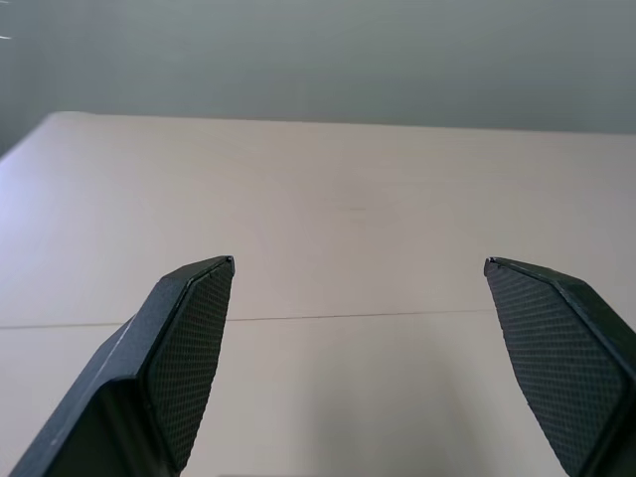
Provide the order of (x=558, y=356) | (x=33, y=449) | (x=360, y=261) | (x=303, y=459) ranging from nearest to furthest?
(x=33, y=449), (x=558, y=356), (x=303, y=459), (x=360, y=261)

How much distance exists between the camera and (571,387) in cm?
6.8

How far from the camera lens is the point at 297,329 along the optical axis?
0.293 meters

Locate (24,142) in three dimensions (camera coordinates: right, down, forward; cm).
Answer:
(-44.3, -14.7, 58.3)

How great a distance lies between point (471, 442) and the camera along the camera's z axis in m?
0.197

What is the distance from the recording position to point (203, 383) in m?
0.079

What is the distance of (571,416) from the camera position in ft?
0.223

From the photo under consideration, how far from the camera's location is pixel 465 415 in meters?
0.210

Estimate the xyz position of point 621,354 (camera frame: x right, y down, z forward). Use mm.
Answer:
(47, 18, 59)

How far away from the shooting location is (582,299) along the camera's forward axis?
70 millimetres

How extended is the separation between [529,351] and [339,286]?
256 mm

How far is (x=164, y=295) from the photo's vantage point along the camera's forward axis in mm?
72

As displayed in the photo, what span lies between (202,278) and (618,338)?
74 millimetres

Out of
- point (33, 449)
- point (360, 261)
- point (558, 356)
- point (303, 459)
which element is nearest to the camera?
point (33, 449)

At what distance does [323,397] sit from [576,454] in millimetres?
190

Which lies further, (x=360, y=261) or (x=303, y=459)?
(x=360, y=261)

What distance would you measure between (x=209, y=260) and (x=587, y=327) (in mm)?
78

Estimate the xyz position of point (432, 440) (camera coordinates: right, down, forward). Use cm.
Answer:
(6.1, 10.8, 20.8)

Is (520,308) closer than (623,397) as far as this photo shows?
No

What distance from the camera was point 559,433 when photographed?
7.1 cm

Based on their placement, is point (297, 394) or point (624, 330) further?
point (297, 394)
